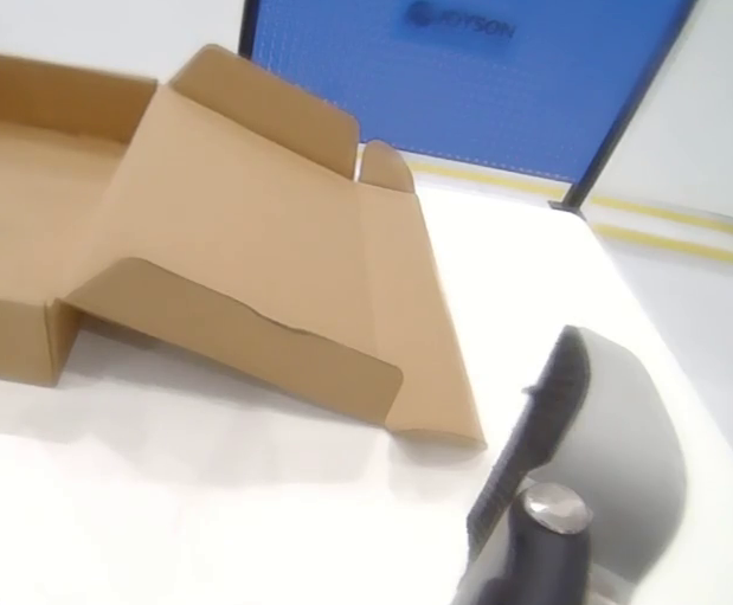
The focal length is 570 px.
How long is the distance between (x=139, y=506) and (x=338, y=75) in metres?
2.27

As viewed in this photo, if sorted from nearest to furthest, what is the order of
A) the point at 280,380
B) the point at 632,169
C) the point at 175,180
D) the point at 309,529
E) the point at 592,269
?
the point at 309,529 → the point at 280,380 → the point at 175,180 → the point at 592,269 → the point at 632,169

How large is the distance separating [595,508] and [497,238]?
20.07 inches

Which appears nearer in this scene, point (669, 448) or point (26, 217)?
point (669, 448)

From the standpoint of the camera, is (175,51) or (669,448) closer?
(669,448)

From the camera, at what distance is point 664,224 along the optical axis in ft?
9.87

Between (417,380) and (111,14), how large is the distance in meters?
2.25

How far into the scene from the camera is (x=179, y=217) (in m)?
0.38

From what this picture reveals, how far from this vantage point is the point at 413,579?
0.29 metres

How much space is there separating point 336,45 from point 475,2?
0.51 metres

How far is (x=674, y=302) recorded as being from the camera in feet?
8.29

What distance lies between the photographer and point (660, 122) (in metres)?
2.68

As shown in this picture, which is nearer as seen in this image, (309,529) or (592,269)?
(309,529)

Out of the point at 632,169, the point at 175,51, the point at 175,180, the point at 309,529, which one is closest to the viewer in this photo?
the point at 309,529

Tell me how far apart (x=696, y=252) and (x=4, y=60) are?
10.033 feet

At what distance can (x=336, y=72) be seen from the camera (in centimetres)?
230.8

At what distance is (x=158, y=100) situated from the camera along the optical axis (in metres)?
0.47

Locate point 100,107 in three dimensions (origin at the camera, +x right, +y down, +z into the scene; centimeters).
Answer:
(-24.9, -18.5, 51.2)

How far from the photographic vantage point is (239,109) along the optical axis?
52.9 cm

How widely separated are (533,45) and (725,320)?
1324 mm

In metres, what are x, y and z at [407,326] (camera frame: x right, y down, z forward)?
(0.029, 0.018, 0.434)

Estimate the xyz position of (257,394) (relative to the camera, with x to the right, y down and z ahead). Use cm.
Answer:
(-6.8, 5.7, 34.7)

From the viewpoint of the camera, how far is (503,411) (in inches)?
15.98
